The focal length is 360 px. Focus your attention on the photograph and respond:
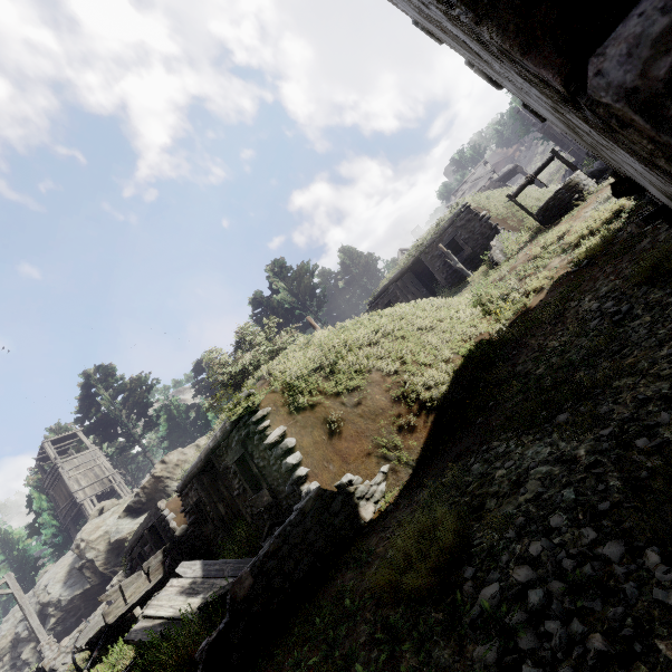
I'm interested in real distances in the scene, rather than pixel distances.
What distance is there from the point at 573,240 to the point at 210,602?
11.1 metres

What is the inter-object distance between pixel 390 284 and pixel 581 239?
1260cm

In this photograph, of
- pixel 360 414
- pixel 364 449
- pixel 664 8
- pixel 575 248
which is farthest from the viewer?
pixel 575 248

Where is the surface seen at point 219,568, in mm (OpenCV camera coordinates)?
(-2227, 4437, 6896)

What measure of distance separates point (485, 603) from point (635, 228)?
12.2 feet

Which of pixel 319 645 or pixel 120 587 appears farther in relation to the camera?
pixel 120 587

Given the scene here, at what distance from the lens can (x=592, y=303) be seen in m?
6.50

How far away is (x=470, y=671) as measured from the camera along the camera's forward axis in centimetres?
223

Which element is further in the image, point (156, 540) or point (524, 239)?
point (156, 540)

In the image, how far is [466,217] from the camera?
16.9 meters

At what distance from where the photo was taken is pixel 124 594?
1030cm

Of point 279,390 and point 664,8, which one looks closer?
point 664,8

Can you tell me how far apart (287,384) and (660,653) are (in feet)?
20.2

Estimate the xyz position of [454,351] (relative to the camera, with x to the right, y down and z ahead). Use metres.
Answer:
(2.79, 0.35, 8.39)

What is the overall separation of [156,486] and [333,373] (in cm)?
1993

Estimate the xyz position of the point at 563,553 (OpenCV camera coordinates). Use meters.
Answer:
(1.64, 1.56, 2.61)

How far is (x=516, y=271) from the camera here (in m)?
11.5

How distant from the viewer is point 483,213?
16.2 m

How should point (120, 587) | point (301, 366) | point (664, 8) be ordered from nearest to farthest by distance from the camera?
point (664, 8) → point (301, 366) → point (120, 587)

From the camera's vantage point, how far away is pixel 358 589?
4.13 metres

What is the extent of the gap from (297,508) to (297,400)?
201 cm

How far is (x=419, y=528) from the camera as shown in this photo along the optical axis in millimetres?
3913

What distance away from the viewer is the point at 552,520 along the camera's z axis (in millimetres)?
2971
